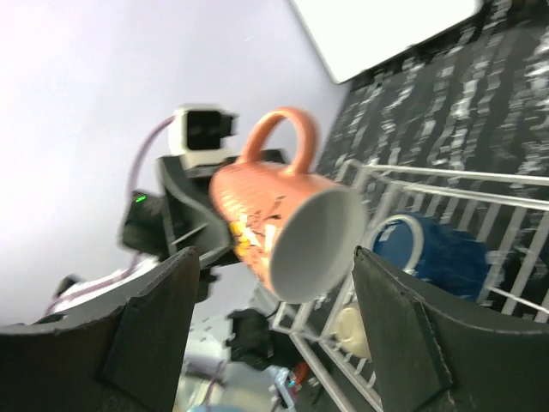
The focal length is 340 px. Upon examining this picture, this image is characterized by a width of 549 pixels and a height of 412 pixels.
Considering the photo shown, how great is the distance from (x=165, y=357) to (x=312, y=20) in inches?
33.73

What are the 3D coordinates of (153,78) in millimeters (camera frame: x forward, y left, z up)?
(748, 278, 294)

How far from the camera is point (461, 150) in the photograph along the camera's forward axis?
1.516ft

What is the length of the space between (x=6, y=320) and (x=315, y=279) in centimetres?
84.4

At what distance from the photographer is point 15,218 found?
2.334 ft

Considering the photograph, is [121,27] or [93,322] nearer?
[93,322]

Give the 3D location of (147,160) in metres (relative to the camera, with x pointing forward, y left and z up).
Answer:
(0.770, 0.299, 0.112)

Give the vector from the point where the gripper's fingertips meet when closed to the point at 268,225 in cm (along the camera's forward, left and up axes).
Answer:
(3.6, 0.3, 1.1)

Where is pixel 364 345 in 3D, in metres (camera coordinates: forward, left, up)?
(0.372, -0.096, -0.151)

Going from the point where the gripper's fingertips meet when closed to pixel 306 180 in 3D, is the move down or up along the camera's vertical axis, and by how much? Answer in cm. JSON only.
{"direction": "up", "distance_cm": 3.6}

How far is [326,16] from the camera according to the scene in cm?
75.2

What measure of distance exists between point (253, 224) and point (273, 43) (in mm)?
746

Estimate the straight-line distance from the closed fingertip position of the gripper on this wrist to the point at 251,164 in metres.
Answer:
0.11

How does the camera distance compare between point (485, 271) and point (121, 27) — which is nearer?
point (485, 271)

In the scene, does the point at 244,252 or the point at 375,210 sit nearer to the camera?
the point at 244,252

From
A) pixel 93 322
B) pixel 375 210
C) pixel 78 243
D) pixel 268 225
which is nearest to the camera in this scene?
pixel 93 322

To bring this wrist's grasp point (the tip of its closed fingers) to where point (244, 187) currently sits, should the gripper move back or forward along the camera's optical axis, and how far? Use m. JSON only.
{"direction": "forward", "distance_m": 0.072}

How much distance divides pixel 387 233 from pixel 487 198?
122mm

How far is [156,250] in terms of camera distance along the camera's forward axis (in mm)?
359

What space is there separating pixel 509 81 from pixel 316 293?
0.42m

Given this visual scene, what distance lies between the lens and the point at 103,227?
2.526ft

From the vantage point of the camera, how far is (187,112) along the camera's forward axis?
12.11 inches

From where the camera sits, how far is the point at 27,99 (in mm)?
680

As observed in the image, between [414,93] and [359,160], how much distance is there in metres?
0.16

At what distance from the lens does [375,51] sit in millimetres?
701

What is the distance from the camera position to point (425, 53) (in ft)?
2.02

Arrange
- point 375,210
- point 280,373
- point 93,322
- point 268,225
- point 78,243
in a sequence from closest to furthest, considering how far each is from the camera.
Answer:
point 93,322
point 268,225
point 375,210
point 280,373
point 78,243
